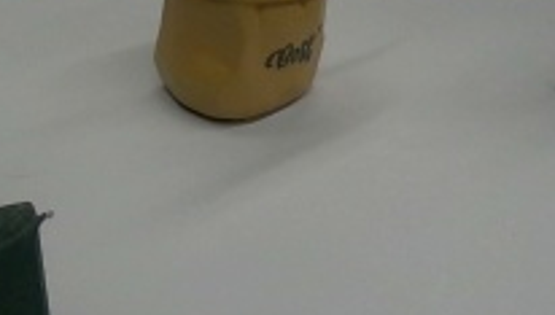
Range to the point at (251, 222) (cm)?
around 23.0 centimeters

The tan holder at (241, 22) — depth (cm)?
around 25.4 centimeters

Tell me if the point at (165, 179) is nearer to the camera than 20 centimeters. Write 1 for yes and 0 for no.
0

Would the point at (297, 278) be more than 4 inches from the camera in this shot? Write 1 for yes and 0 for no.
1

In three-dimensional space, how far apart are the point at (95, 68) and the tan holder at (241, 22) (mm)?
around 102 millimeters

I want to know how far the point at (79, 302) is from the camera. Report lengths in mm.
around 189 millimeters

